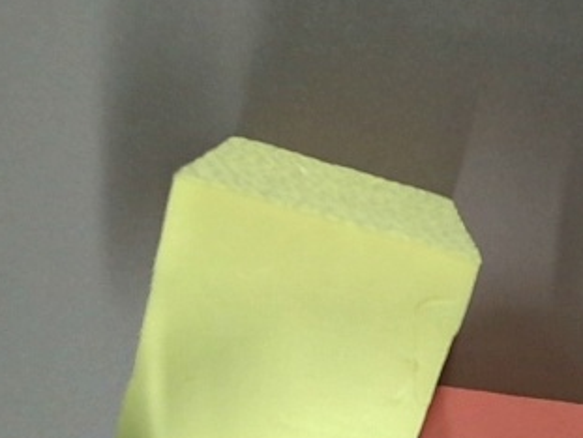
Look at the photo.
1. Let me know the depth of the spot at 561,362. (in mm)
197 millimetres
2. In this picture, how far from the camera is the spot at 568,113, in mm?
182 millimetres
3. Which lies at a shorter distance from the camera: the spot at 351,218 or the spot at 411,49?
the spot at 351,218
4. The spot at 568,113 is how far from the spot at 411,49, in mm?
44 millimetres
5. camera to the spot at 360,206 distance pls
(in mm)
151 millimetres
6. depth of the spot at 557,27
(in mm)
177 millimetres
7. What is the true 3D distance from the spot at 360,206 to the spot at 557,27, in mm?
75 millimetres
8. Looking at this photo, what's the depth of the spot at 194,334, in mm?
143 millimetres
